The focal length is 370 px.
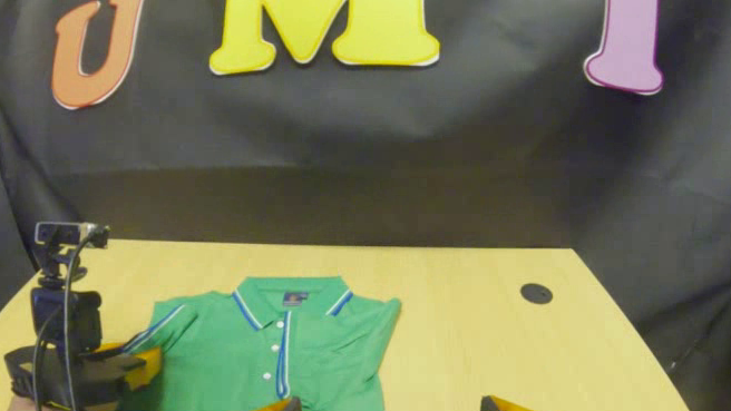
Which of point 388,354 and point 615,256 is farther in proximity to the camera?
point 615,256

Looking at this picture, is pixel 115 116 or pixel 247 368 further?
pixel 115 116

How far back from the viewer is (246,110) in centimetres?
51.6

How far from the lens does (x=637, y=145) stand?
451mm

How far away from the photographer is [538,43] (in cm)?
40.7

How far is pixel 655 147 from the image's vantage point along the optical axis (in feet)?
1.446

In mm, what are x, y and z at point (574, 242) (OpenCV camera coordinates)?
(409, 72, 610)

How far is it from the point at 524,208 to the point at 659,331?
437mm

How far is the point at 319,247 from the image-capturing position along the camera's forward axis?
0.650 metres

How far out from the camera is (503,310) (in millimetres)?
468

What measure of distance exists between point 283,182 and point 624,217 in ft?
1.972

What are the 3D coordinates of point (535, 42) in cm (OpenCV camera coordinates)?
(22.6, -26.6, 40.9)

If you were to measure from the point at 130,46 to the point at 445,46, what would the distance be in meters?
0.536

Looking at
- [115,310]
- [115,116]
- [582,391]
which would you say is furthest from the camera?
[115,116]

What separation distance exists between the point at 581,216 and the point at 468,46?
0.392 metres

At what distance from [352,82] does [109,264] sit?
597mm

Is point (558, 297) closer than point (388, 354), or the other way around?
point (388, 354)

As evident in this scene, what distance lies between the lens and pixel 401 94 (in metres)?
0.481

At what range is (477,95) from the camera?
18.25 inches

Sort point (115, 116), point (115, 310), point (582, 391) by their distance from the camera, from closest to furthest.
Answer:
point (582, 391)
point (115, 310)
point (115, 116)

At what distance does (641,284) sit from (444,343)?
44.3 cm

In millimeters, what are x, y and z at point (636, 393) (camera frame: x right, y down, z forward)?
(328, 247, 278)

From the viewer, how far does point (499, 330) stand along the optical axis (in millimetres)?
427
